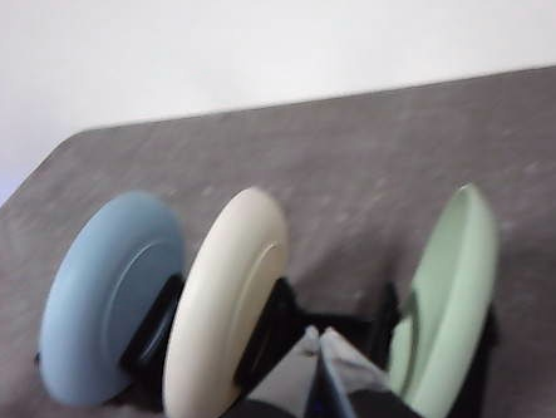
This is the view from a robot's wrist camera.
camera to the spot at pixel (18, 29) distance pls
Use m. The camera is 0.998 meters from the spot at pixel (18, 29).
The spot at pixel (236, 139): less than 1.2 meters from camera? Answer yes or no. yes
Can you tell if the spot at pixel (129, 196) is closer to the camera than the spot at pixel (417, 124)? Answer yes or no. yes
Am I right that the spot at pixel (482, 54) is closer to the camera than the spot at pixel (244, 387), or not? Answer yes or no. no
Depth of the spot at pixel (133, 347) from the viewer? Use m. The spot at pixel (133, 347) sits about 0.510 meters away.
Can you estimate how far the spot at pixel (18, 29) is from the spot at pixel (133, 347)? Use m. It's about 0.712 meters.
